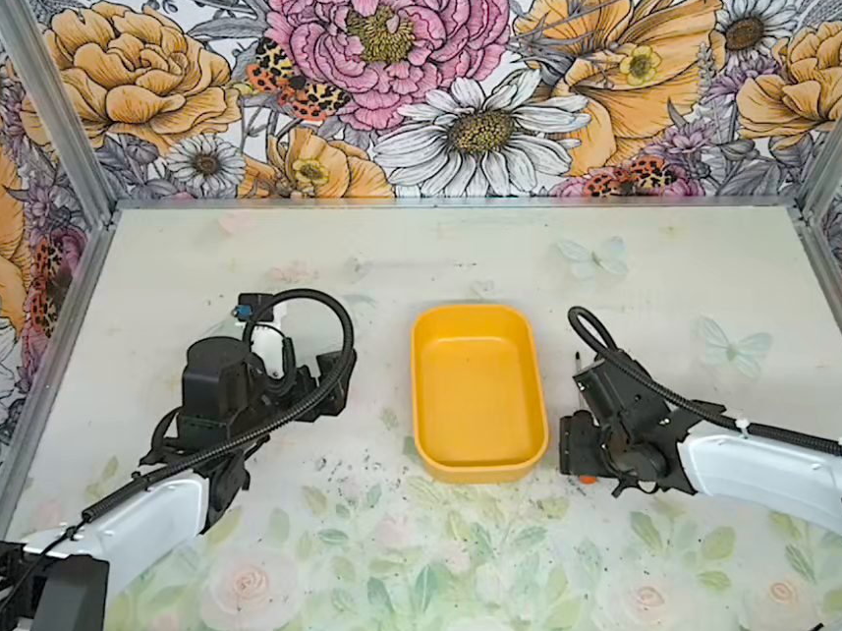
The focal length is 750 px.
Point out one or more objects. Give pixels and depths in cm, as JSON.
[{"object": "yellow plastic bin", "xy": [478, 406], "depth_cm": 99.6}]
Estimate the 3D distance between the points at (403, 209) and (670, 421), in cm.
67.8
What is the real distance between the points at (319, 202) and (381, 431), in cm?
47.1
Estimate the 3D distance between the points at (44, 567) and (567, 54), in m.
0.90
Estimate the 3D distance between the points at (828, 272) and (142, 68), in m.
1.11
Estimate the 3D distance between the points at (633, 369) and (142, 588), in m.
0.60
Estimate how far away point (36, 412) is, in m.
1.04
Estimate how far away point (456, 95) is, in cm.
111.8
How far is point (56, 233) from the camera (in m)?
1.14
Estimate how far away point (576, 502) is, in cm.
91.4
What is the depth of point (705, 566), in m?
0.86
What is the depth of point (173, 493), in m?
0.60
